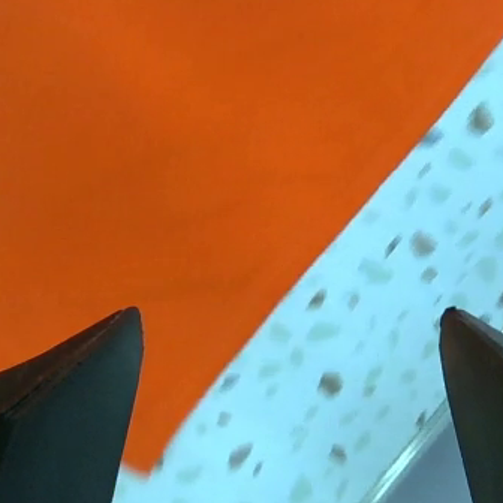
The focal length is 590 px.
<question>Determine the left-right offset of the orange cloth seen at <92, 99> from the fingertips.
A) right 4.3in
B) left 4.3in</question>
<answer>B)</answer>
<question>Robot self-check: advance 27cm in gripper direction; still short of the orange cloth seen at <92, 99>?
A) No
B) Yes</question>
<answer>A)</answer>
